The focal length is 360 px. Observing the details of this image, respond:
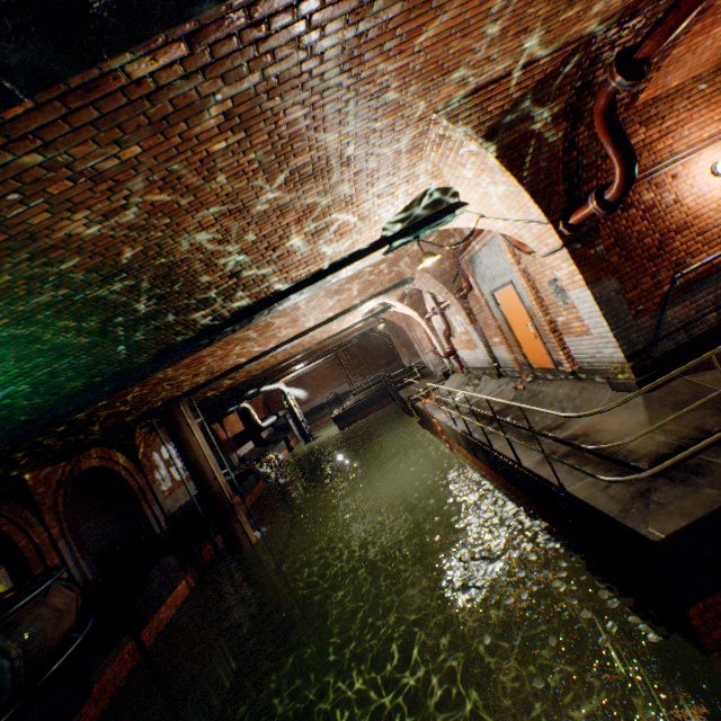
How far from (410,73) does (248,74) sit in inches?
61.6

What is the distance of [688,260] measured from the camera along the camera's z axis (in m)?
5.88

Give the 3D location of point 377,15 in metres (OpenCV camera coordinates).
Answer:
(0.10, -2.03, 2.12)

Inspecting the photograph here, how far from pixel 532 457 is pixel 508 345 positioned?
3966 millimetres

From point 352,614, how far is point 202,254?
14.2 m

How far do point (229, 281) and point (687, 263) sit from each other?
7203 mm

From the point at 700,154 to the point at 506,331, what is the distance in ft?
15.2

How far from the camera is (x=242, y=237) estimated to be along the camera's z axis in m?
4.18

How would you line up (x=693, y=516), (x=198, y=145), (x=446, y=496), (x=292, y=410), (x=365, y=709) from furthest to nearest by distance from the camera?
(x=292, y=410)
(x=446, y=496)
(x=365, y=709)
(x=693, y=516)
(x=198, y=145)

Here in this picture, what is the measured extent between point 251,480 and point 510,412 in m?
16.1

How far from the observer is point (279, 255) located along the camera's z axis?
16.2 ft

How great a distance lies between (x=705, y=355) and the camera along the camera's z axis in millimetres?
3570

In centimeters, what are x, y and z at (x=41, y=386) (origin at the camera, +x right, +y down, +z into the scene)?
(-446, 37, 504)

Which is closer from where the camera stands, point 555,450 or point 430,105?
point 430,105

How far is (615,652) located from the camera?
20.7 ft

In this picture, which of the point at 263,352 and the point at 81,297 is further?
the point at 263,352

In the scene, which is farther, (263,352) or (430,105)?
(263,352)

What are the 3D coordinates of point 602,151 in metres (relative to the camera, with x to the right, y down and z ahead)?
(3.46, -2.99, 5.16)

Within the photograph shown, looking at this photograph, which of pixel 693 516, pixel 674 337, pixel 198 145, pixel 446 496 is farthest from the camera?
pixel 446 496

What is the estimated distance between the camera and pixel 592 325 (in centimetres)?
595

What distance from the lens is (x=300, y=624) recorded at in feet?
43.1

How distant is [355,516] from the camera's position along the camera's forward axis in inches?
847

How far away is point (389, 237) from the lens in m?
5.86
